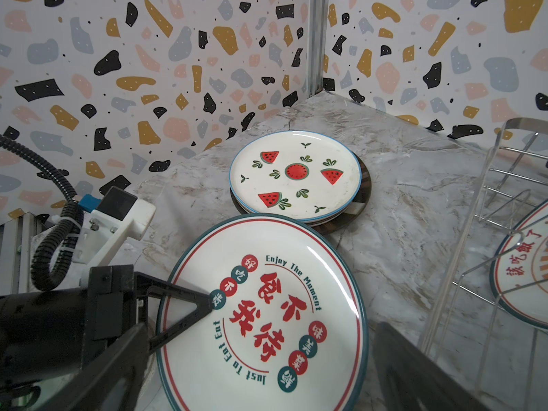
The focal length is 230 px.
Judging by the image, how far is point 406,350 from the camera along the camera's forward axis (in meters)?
0.08

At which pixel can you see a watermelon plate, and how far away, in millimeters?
(295,174), 380 millimeters

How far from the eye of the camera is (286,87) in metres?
0.64

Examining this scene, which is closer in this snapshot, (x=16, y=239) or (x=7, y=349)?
(x=7, y=349)

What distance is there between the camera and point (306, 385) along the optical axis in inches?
8.37

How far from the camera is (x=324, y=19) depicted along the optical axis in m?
0.57

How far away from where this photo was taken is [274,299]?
251 millimetres

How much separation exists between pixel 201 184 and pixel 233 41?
0.31 meters

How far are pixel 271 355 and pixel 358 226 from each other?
201 mm

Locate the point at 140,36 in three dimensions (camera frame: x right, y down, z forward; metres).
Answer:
(-0.237, -0.279, 0.391)

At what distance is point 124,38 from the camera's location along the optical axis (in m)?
0.38

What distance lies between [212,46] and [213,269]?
443mm

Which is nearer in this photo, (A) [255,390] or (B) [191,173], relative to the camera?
(A) [255,390]

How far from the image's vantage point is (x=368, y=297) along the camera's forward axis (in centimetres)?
27.7

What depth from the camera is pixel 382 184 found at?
0.40 metres

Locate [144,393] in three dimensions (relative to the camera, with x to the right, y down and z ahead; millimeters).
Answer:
(-129, 173, 221)

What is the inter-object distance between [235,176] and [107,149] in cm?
28.7

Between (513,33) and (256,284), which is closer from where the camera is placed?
(256,284)
